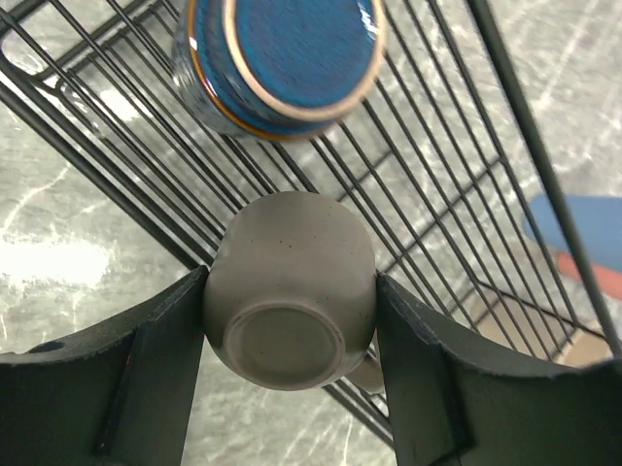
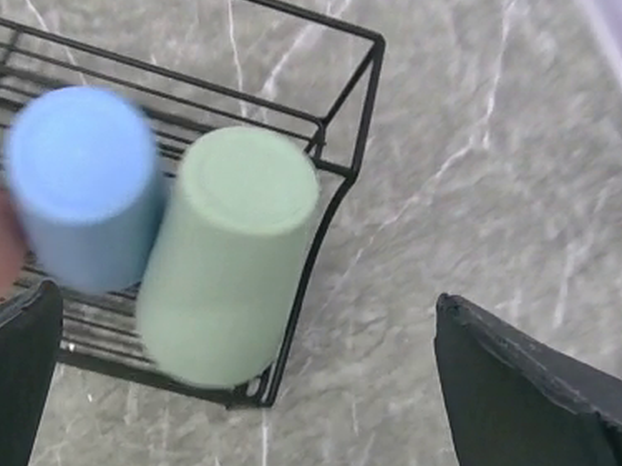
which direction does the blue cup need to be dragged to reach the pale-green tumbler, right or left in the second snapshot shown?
right

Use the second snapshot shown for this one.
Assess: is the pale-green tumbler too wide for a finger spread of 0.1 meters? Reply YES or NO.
NO

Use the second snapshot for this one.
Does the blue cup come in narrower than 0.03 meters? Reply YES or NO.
NO

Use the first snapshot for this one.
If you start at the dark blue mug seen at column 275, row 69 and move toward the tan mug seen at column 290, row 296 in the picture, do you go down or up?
down

